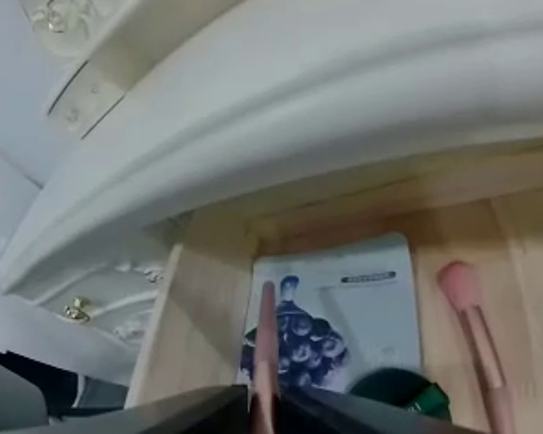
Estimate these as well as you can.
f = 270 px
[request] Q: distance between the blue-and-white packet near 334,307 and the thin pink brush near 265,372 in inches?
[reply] 2.7
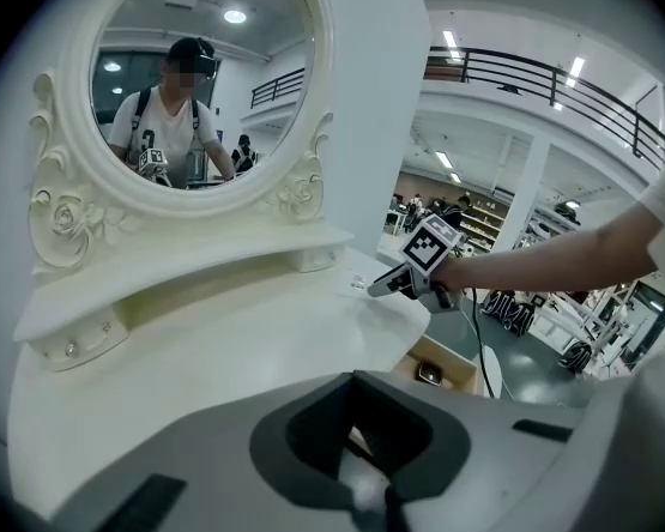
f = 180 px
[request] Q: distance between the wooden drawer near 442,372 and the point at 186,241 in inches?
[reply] 26.3
